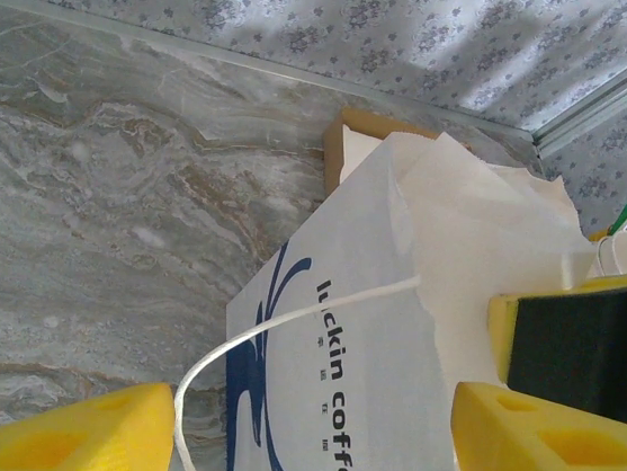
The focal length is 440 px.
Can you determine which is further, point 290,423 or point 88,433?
point 290,423

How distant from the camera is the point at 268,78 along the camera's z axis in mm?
591

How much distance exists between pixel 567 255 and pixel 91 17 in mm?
551

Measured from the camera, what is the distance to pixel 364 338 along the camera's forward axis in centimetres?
20.6

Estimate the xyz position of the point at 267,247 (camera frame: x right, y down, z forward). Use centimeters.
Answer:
(-5.1, 1.3, 48.9)

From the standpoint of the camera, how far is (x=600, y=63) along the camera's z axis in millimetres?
717

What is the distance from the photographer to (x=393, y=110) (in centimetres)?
68.4

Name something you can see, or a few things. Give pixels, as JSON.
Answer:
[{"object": "white string handle", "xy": [285, 317]}]

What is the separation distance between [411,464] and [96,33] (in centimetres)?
54.2

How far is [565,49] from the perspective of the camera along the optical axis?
0.678 m

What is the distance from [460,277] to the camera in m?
0.193

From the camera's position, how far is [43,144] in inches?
16.66

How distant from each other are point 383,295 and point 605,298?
8.1 centimetres

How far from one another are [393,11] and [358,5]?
0.050 metres

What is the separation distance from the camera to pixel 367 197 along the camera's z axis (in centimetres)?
20.9

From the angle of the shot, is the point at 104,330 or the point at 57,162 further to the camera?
the point at 57,162

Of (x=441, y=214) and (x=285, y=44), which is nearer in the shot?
(x=441, y=214)

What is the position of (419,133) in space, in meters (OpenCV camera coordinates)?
(0.144, -0.138, 0.604)
